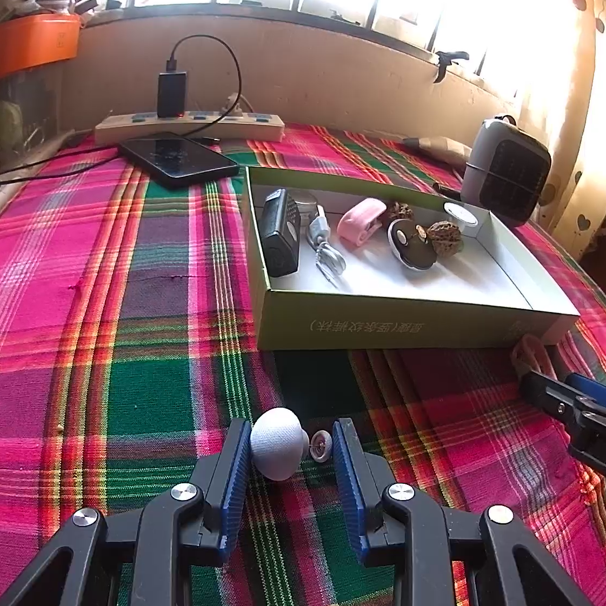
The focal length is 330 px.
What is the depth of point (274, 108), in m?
0.480
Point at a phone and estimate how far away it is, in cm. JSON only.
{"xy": [178, 163], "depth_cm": 26.6}
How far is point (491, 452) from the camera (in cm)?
13.9
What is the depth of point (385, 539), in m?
0.067
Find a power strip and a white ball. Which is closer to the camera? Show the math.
Power strip: at (247, 126), depth: about 35.9 cm
White ball: at (278, 439), depth: about 10.6 cm
Compare the depths: 10.6 < 35.9
Answer: white ball
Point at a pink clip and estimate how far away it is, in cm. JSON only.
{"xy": [359, 221], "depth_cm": 21.5}
